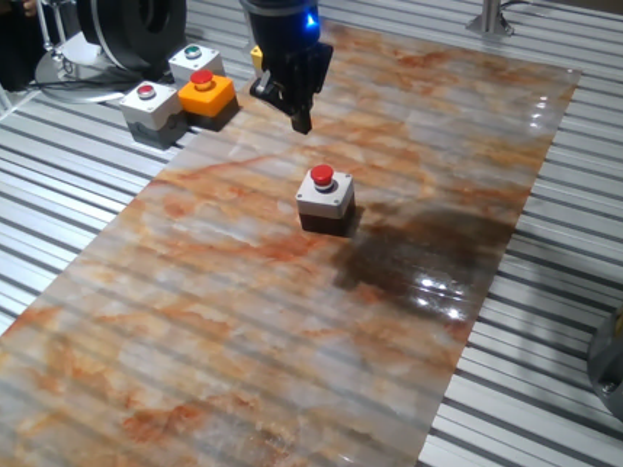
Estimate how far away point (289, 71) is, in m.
0.75
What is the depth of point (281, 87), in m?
0.79
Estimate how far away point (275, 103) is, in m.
0.76
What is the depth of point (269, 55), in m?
0.73
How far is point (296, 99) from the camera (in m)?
0.79
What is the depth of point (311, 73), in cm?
78.0
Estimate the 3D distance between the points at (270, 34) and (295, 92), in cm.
8.3
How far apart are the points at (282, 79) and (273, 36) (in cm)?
5.5
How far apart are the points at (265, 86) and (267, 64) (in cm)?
2.4
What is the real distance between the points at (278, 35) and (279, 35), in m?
0.002
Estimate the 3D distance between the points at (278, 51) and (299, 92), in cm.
6.6
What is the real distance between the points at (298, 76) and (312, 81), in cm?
3.2
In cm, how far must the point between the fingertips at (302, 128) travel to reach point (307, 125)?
0.7
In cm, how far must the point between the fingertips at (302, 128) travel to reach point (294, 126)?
1.8
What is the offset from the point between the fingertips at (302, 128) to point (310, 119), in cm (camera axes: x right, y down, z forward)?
1.1, -0.8, -1.4
